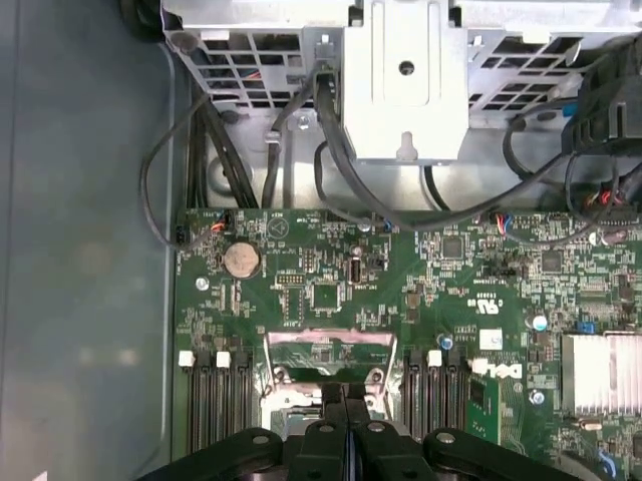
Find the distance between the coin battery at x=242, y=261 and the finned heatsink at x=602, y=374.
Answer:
21 cm
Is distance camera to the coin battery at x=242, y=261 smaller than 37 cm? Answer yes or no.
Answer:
yes
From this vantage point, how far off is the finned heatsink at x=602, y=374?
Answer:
22 cm
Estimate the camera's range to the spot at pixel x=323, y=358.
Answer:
23 cm
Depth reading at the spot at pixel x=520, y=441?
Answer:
23 cm
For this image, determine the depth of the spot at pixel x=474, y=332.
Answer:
23 cm
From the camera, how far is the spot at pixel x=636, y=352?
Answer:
22 cm
